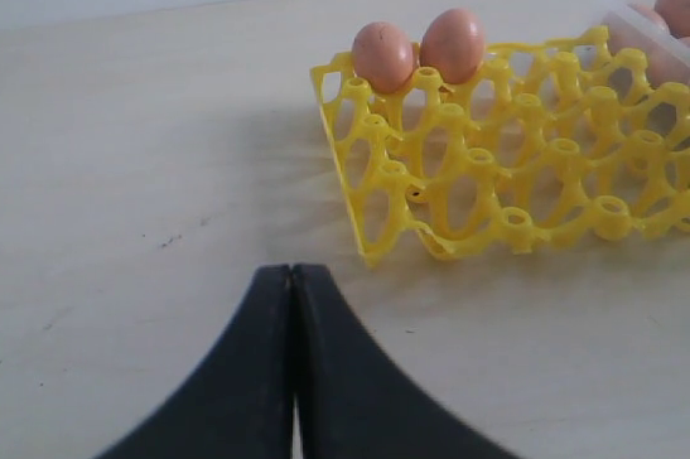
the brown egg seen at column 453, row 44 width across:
1.6 inches
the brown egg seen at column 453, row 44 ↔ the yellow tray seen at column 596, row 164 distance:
4.6 inches
